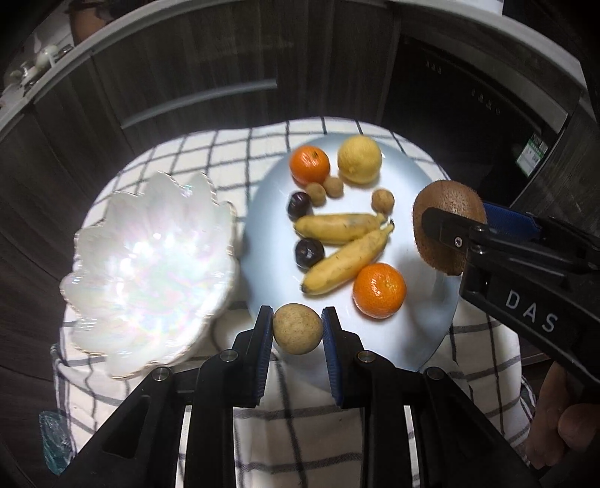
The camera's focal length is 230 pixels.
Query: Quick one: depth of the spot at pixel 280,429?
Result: 0.149 m
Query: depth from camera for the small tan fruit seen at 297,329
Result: 0.105 m
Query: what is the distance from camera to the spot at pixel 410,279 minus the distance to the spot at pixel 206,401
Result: 0.156 m
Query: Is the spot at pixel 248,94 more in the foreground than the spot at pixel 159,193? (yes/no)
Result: no
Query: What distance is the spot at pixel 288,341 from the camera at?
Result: 0.105 m
